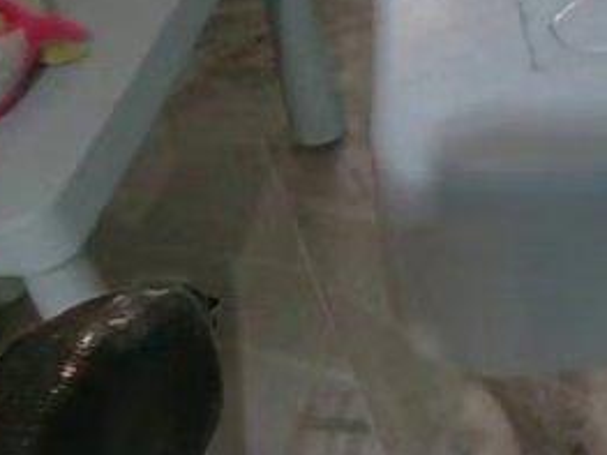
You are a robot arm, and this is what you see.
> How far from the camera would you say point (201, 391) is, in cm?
~10.0 centimeters.
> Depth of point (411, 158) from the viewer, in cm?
~14.9 centimeters.
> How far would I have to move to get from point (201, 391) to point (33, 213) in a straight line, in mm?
~526 millimeters.
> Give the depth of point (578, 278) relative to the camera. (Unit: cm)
~14.3 centimeters.
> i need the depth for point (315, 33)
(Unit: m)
~1.242 meters.
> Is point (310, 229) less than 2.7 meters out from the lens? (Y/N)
Y.
